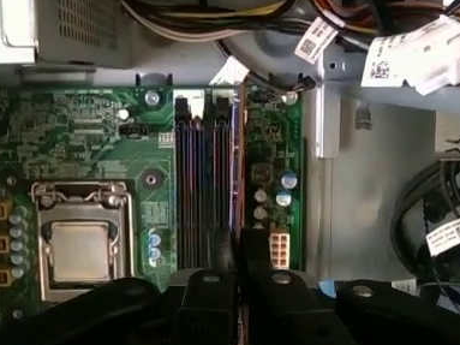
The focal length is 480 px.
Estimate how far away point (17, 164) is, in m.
0.25
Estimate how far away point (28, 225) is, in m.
0.25
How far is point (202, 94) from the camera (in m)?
0.25
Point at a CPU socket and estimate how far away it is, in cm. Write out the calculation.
Position in the image: (85, 215)
Edge pixels: (39, 242), (134, 238)
Apparent span = √((134 - 39)² + (242 - 238)²) = 95 px
Physical span ≈ 5.0 cm
Distance = focal length · physical span / apparent span = 480 · 5.0 / 95 = 25.3 cm
